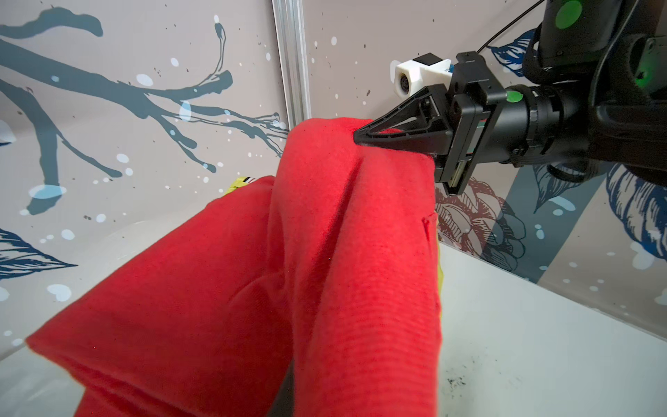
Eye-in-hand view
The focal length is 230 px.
Need the closer of pixel (235,156) and pixel (550,345) to the camera.
Answer: Pixel (550,345).
I need to know: is pixel (572,111) over 8 centimeters from the camera? Reply YES or NO.
Answer: YES.
How far is pixel (415,168) from where the picture was taken?
Answer: ~18 centimeters.
